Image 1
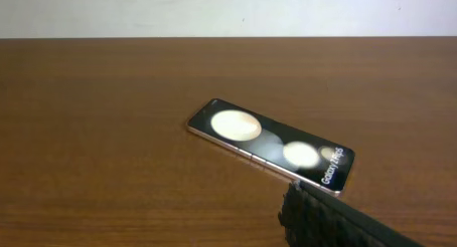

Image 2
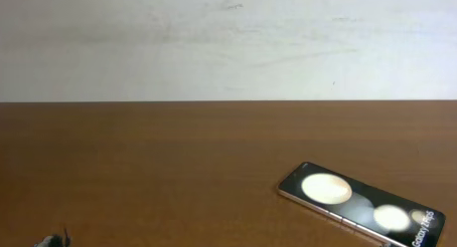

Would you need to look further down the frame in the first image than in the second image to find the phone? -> no
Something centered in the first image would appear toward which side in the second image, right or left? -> right
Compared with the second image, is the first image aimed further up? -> no
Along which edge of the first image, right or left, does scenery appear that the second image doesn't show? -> right
